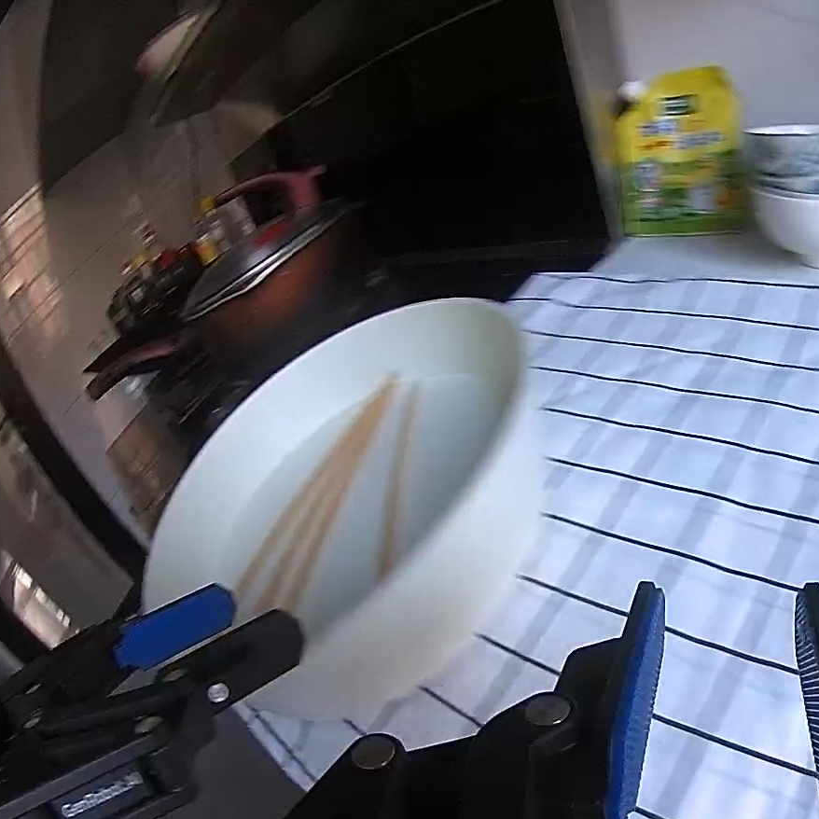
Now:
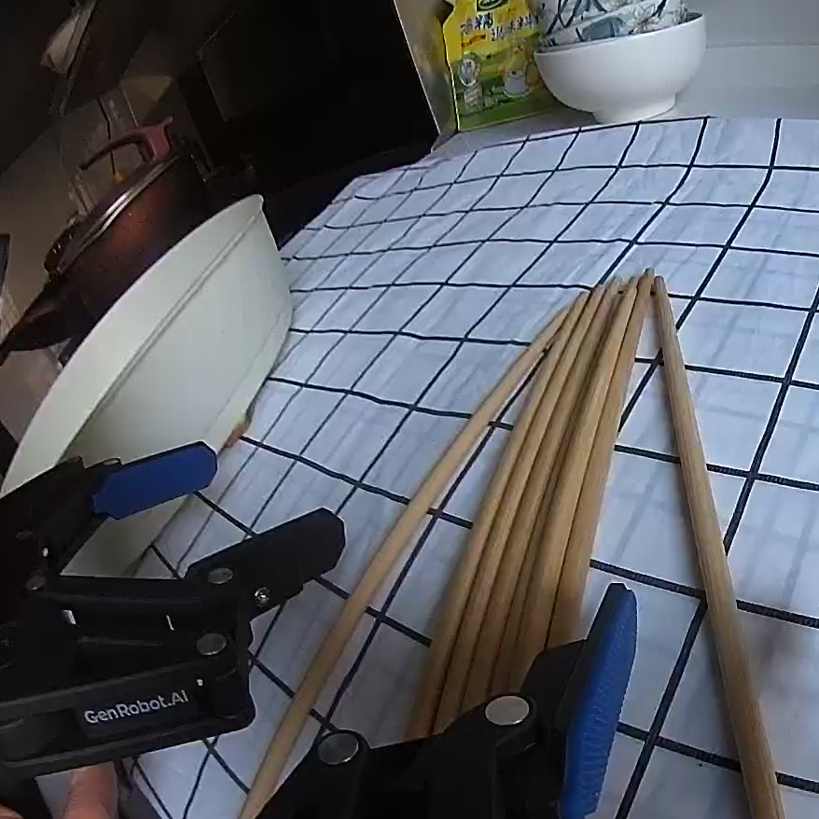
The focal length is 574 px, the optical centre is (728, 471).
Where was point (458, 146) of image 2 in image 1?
[646, 261]
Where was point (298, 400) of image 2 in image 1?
[598, 549]
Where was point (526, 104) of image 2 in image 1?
[710, 222]
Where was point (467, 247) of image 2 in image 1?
[740, 404]
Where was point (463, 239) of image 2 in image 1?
[728, 391]
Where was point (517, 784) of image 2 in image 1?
on the gripper
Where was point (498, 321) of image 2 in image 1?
out of view
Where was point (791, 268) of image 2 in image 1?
out of view
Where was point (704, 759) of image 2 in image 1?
out of view
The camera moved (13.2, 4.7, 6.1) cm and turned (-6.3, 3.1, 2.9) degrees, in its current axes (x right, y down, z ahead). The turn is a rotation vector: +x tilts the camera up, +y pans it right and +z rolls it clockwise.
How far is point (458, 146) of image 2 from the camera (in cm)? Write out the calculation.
Same point in image 1: (646, 261)
Lens distortion: too large to triangulate
Depth ≈ 44.4 cm
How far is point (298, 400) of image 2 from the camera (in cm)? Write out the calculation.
Same point in image 1: (598, 549)
Lens distortion: too large to triangulate
Depth ≈ 22.3 cm
